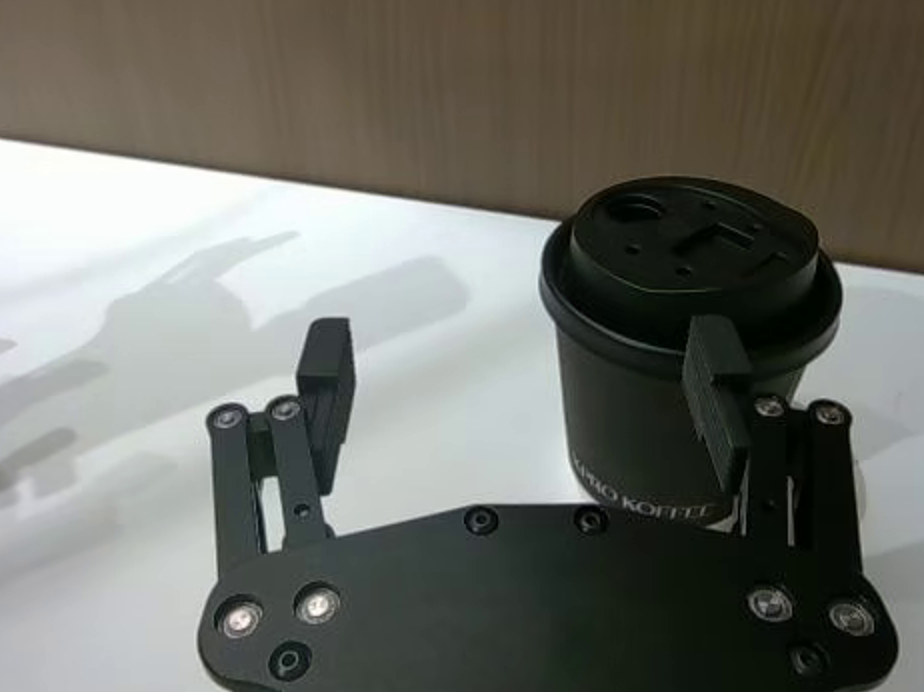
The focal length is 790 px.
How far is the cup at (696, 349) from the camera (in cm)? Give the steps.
Physical size ~ 6.8 cm
Opposite edges: (557, 329), (804, 366)
Apparent size = sqrt((804 - 557)**2 + (366 - 329)**2) = 250 px
Depth = focal length * physical size / apparent size = 790 * 6.8 / 250 = 21.5 cm
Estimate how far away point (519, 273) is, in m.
0.419
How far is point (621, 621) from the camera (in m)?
0.104
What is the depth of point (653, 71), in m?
0.390
